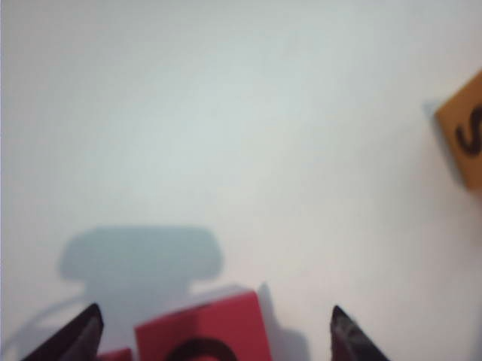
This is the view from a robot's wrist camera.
Left or right of the claw is the block near x=459, y=116?
Answer: Right.
My hand camera: how far up or down to the block near x=459, y=116 from my aim in mm?
Answer: Up by 20 mm.
From the tips of the fingers, how far forward along the approach axis is the block near x=459, y=116 in mm?
Answer: About 116 mm.
